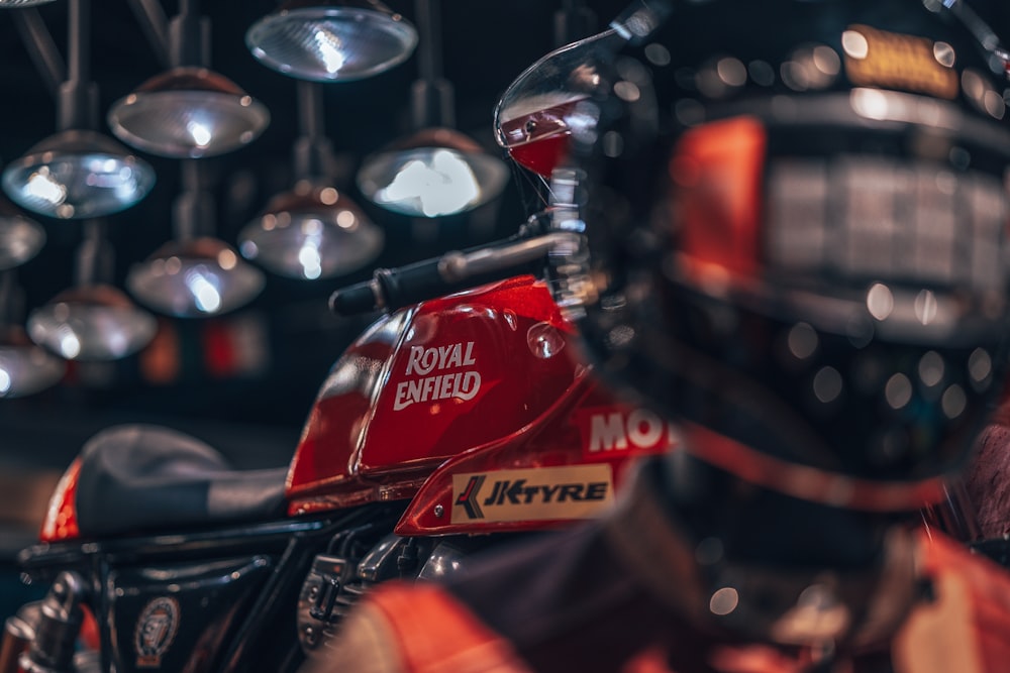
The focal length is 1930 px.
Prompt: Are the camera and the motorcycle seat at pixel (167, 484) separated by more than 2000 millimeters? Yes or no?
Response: Yes

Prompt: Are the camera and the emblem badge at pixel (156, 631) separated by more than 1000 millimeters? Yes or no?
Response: Yes

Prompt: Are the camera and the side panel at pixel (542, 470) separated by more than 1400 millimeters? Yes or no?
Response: Yes

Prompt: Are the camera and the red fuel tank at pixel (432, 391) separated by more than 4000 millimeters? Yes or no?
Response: No

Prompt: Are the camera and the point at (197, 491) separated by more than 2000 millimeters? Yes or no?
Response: Yes

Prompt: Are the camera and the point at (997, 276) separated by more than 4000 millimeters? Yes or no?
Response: No

